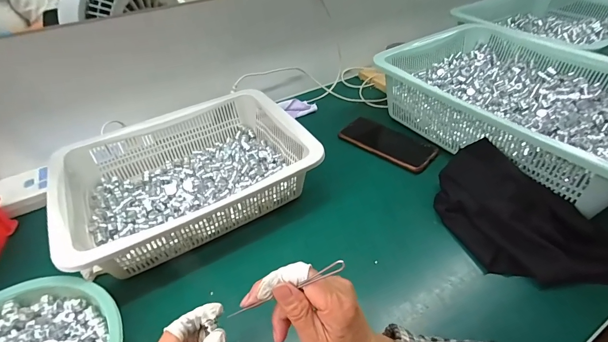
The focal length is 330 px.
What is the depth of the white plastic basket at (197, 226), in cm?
49.6
